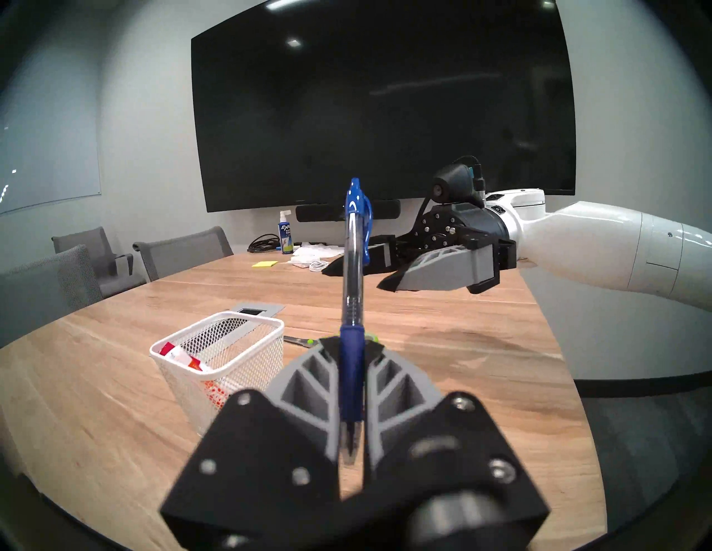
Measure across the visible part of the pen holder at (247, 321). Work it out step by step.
Real size ≈ 11.8 cm
Opposite edges: (173, 392), (284, 325)
Size in pixels = √((284 − 173)² + (392 − 325)²) = 130 px
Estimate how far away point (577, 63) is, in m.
0.757
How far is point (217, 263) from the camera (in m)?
1.084
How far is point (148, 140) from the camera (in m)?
1.543
